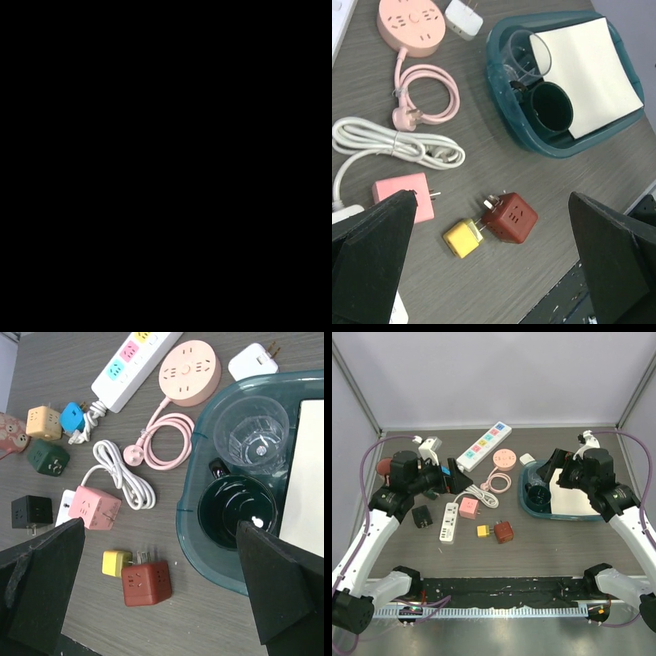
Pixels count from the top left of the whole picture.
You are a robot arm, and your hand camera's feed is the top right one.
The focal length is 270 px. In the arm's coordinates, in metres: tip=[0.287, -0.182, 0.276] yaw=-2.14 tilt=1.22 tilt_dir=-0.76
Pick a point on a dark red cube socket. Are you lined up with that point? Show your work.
Dark red cube socket: at (511, 218)
Spot straight below the gripper: (407, 224)
Offset right in the picture ~ 0.135 m
Offset up in the picture ~ 0.009 m
Picture right, in the arm's axes = (cos(yaw), sin(yaw)) = (cos(-2.14), sin(-2.14)) = (-0.539, -0.842)
Picture up, in the arm's axes = (-sin(yaw), cos(yaw)) = (0.842, -0.539)
Move = offset right * picture right + offset up * picture up = 0.135 * (-0.539, -0.842) + 0.009 * (0.842, -0.539) = (-0.065, -0.119) m
Target = tip + move = (0.287, -0.182) + (-0.065, -0.119) = (0.222, -0.301) m
Length of the move = sqrt((-0.065)**2 + (-0.119)**2) = 0.136 m
Lined up (within 0.02 m)? 0.136 >= 0.02, so no
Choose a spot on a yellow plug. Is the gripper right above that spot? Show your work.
Yellow plug: at (461, 237)
Spot straight below the gripper: (407, 224)
Offset right in the picture ~ 0.072 m
Offset up in the picture ~ -0.018 m
Picture right, in the arm's axes = (cos(yaw), sin(yaw)) = (cos(-2.14), sin(-2.14)) = (-0.539, -0.842)
Picture up, in the arm's axes = (-sin(yaw), cos(yaw)) = (0.842, -0.539)
Move = offset right * picture right + offset up * picture up = 0.072 * (-0.539, -0.842) + (-0.018) * (0.842, -0.539) = (-0.054, -0.051) m
Target = tip + move = (0.287, -0.182) + (-0.054, -0.051) = (0.233, -0.233) m
Length of the move = sqrt((-0.054)**2 + (-0.051)**2) = 0.074 m
Lined up (within 0.02 m)? 0.074 >= 0.02, so no
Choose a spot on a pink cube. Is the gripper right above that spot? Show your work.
Pink cube: at (421, 186)
Spot straight below the gripper: (407, 224)
Offset right in the picture ~ 0.002 m
Offset up in the picture ~ 0.043 m
Picture right, in the arm's axes = (cos(yaw), sin(yaw)) = (cos(-2.14), sin(-2.14)) = (-0.539, -0.842)
Picture up, in the arm's axes = (-sin(yaw), cos(yaw)) = (0.842, -0.539)
Move = offset right * picture right + offset up * picture up = 0.002 * (-0.539, -0.842) + 0.043 * (0.842, -0.539) = (0.035, -0.025) m
Target = tip + move = (0.287, -0.182) + (0.035, -0.025) = (0.322, -0.207) m
Length of the move = sqrt(0.035**2 + (-0.025)**2) = 0.043 m
Lined up (within 0.02 m)? 0.043 >= 0.02, so no
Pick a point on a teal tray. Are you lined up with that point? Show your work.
Teal tray: at (507, 108)
Spot straight below the gripper: (407, 224)
Offset right in the picture ~ 0.119 m
Offset up in the picture ~ 0.171 m
Picture right, in the arm's axes = (cos(yaw), sin(yaw)) = (cos(-2.14), sin(-2.14)) = (-0.539, -0.842)
Picture up, in the arm's axes = (-sin(yaw), cos(yaw)) = (0.842, -0.539)
Move = offset right * picture right + offset up * picture up = 0.119 * (-0.539, -0.842) + 0.171 * (0.842, -0.539) = (0.080, -0.192) m
Target = tip + move = (0.287, -0.182) + (0.080, -0.192) = (0.367, -0.374) m
Length of the move = sqrt(0.080**2 + (-0.192)**2) = 0.208 m
Lined up (within 0.02 m)? 0.208 >= 0.02, so no
